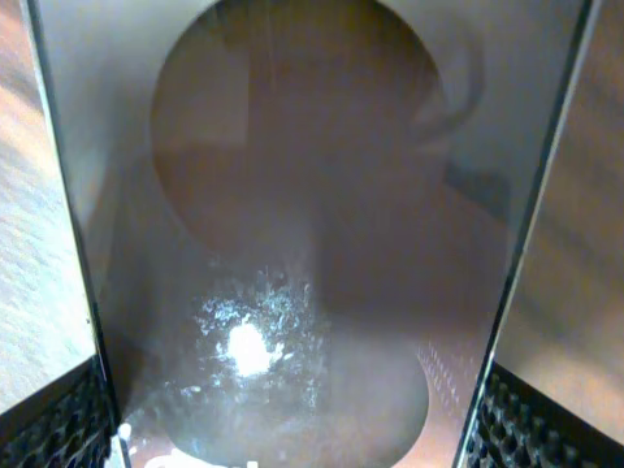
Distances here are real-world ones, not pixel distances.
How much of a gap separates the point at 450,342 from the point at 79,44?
9.1 cm

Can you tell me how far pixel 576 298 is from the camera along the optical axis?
3.47 inches

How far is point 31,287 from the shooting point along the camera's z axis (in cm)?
8.5

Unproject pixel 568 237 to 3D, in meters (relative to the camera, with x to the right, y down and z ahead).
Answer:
(0.049, 0.001, 0.082)

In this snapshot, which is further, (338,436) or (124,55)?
(338,436)

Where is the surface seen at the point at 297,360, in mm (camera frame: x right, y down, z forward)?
(-3, 28, 92)

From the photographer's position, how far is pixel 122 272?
0.083 metres

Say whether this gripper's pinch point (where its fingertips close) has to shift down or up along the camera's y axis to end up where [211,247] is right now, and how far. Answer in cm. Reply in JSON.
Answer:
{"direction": "up", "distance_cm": 3.1}

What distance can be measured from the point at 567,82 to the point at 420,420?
0.077m

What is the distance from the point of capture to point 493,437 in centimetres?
8.8

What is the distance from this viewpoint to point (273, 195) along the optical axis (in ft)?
0.258

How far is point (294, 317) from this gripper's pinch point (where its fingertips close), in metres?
0.018

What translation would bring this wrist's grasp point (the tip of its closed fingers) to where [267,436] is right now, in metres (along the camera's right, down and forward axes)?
(-0.005, 0.015, 0.006)

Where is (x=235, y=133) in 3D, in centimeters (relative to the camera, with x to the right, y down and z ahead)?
(-1.4, -1.8, 7.4)

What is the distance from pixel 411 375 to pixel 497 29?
70mm

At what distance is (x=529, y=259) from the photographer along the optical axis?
0.084 metres

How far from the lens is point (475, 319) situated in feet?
0.296

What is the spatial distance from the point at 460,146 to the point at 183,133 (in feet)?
0.162

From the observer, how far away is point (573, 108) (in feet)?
0.240

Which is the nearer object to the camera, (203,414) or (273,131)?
(273,131)

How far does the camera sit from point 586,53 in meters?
0.070

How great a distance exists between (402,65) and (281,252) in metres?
0.040

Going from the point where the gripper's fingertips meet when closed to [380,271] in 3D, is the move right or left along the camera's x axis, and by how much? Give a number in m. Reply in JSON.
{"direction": "right", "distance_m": 0.019}

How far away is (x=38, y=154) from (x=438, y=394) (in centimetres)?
9.7
